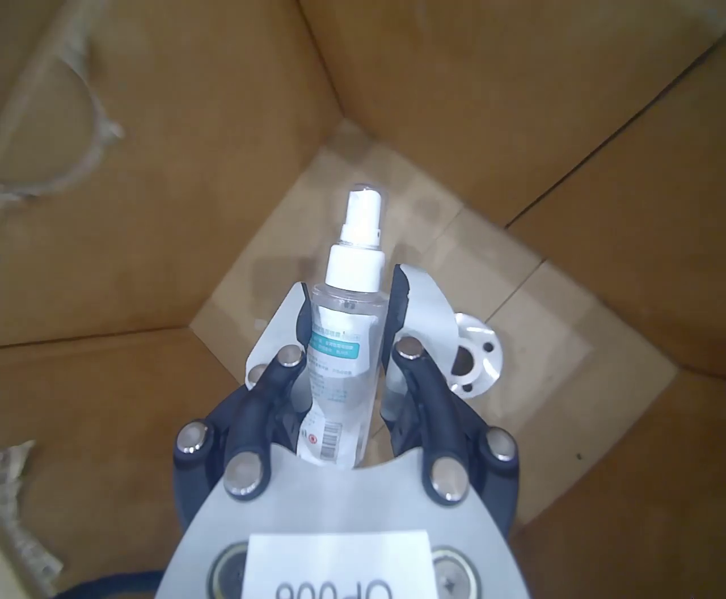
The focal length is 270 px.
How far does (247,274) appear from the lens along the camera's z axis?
23.0cm

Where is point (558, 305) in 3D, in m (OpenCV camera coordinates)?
(0.136, 0.014, 0.179)

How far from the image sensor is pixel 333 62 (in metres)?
0.17

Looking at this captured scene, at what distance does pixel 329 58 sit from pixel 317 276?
0.15 m

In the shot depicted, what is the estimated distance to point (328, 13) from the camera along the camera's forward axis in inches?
5.54

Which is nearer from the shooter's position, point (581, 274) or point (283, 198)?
point (581, 274)

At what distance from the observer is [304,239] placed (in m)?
0.22

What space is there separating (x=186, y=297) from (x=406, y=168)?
0.671 ft

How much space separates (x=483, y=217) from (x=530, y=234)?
3.3 centimetres

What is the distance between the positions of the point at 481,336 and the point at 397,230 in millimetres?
94

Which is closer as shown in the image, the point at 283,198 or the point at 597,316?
the point at 597,316

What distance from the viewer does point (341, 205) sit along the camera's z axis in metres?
0.21

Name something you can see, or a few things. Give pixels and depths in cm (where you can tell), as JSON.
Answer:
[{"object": "spray bottle", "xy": [339, 340]}, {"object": "metal flange", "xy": [472, 359], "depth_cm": 18.1}]

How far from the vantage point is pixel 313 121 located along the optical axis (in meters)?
0.21

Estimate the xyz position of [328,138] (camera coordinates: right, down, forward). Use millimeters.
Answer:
(-23, -118, 219)

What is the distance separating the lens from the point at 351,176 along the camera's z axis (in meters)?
0.21

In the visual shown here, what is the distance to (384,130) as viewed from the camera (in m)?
0.20
